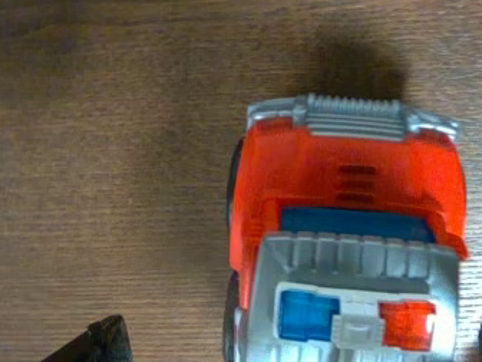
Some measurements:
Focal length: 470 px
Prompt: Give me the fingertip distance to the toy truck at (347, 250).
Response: 2.4 cm

